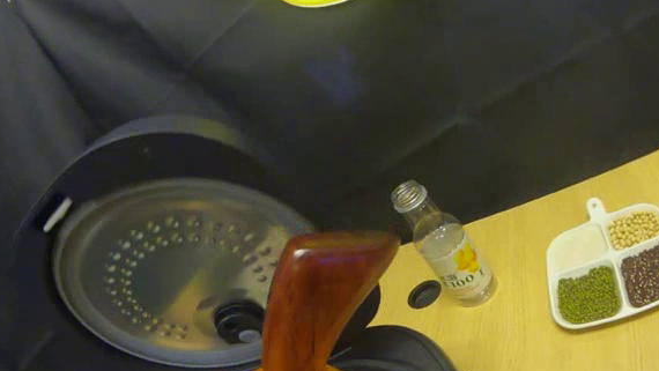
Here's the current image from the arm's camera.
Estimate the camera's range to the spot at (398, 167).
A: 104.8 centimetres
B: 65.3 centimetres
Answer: B
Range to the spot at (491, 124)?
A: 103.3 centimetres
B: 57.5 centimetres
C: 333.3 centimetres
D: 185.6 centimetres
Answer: B
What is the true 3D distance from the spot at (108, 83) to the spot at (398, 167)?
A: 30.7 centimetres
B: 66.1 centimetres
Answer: B
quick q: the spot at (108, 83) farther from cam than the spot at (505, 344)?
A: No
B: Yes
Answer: B
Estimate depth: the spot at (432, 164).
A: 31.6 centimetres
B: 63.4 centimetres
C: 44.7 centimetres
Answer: B
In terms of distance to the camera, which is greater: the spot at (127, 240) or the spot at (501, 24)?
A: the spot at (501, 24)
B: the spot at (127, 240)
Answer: A
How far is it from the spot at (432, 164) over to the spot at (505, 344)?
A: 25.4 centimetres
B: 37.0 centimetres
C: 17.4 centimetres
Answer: B
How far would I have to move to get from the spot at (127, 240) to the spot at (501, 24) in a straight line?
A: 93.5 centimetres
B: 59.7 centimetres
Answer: B
